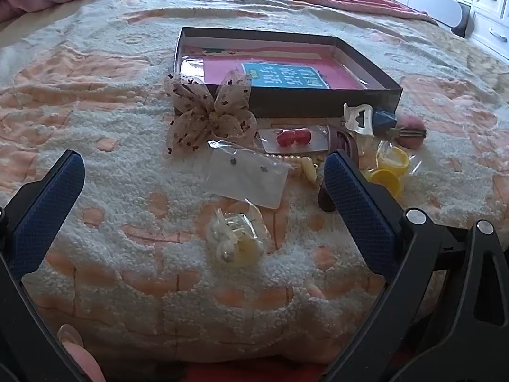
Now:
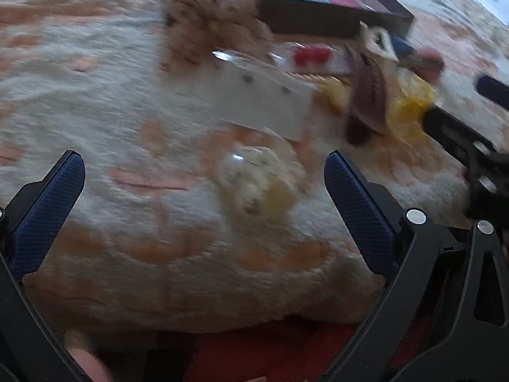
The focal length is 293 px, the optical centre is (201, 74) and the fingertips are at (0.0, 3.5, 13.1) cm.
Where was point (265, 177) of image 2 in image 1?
[236, 235]
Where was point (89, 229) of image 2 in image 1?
[104, 266]
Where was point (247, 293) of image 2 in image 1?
[223, 323]
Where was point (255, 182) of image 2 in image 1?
[229, 238]
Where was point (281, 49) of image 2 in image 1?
[268, 133]
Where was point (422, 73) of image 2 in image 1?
[403, 141]
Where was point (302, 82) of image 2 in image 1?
[279, 163]
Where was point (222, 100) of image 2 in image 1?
[213, 177]
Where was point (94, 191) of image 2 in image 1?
[111, 240]
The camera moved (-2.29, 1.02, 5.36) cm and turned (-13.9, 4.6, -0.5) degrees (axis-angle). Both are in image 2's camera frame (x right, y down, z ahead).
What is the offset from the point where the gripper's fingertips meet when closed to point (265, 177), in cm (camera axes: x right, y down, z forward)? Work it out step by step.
Match in image 1: (236, 235)
Lens distortion: large, but it mostly cancels out here
With the camera's turn undone = (236, 235) rotated by (13.9, -4.6, 0.5) degrees = (209, 151)
Shift in x = 209 - 265 = -56 px
Pixels from centre = 209 - 201 = 8 px
Depth = (focal length * move right - pixels from centre * move ahead) / shift = (293 * (-2.29) - 8 * 5.36) / (-56) = (-670.97 - 42.88) / (-56) = -713.85 / (-56) = 12.7 cm
Right of the camera ≈ 3.0 cm
Down from the camera ≈ 4.8 cm
Offset = (right, down, depth) - fingertips = (3.0, 4.8, 12.7) - (0.0, 3.5, 13.1) = (3.0, 1.3, -0.4) cm
Between the fingers? maybe
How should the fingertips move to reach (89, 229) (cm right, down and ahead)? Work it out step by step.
Match in image 1: (104, 266)
Lens distortion: too large to triangulate
Depth ≈ 12.3 cm
Right of the camera ≈ -5.6 cm
Down from the camera ≈ 7.7 cm
Offset = (right, down, depth) - fingertips = (-5.6, 7.7, 12.3) - (0.0, 3.5, 13.1) = (-5.6, 4.2, -0.8) cm
Between the fingers? no
